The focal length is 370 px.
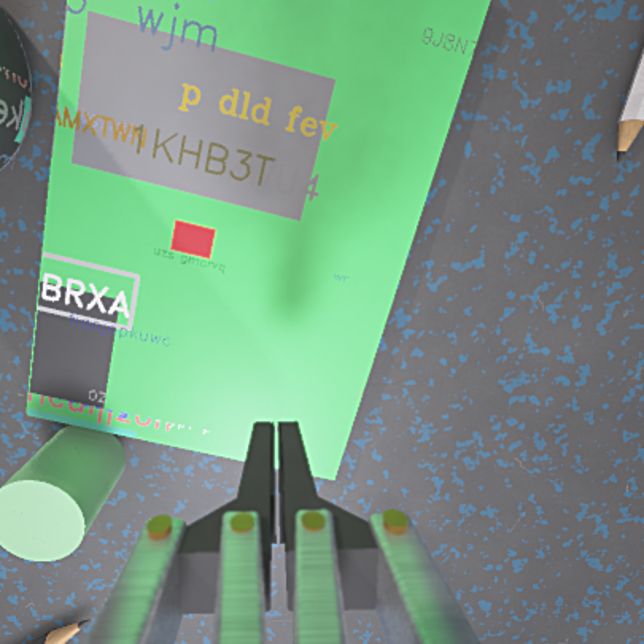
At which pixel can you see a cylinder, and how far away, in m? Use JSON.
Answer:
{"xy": [56, 495], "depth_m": 0.118}

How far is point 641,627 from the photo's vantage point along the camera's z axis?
22.1cm

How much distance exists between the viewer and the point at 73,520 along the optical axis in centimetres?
12.1

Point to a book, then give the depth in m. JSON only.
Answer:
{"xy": [237, 156], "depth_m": 0.122}

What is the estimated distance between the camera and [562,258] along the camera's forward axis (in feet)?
0.520

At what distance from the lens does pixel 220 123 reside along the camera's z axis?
0.118 m

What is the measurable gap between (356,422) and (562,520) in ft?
0.371

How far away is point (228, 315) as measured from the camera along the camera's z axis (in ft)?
0.448

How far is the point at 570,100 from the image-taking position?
0.466 ft

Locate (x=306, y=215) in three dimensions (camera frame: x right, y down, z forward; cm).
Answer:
(-0.8, -3.9, 13.0)

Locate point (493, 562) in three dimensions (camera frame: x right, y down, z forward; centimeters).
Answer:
(8.0, 11.6, 19.8)

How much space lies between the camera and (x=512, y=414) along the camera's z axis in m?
0.176

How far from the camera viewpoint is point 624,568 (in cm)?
20.8

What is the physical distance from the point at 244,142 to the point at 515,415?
161 mm
